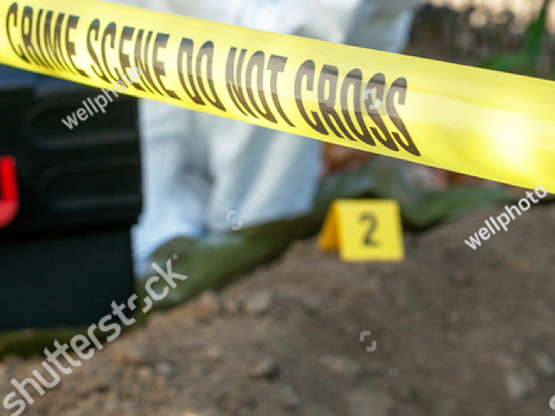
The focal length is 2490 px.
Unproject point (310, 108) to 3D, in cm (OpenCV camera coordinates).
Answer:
(5, -15, 365)

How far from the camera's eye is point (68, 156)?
6.49 m

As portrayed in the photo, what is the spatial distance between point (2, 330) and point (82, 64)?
2.36 meters

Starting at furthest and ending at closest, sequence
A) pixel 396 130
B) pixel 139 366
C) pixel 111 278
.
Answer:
1. pixel 111 278
2. pixel 139 366
3. pixel 396 130

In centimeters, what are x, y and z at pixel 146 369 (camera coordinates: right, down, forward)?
(-30, 37, 574)

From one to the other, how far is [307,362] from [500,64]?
486cm

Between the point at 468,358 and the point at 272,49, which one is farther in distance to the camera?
the point at 468,358

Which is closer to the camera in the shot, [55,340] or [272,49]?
[272,49]

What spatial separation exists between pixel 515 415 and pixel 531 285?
3.10ft

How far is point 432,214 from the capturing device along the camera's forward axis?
7.86 meters

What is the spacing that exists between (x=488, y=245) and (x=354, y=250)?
40cm

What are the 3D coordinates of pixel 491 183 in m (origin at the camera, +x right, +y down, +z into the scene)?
(0.77, -0.09, 8.96)

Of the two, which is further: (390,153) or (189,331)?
(189,331)

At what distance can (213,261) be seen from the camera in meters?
7.26

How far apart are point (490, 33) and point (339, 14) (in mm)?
7406

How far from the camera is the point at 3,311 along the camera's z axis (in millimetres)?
6614

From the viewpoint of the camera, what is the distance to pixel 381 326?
649cm

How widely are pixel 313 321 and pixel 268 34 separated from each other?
257 cm

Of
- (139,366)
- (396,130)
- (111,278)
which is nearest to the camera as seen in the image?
(396,130)

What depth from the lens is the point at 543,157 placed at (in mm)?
3144

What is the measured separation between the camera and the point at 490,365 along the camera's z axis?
20.4 ft

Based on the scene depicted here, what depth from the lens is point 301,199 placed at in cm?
804

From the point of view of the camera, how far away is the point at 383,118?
11.4 feet
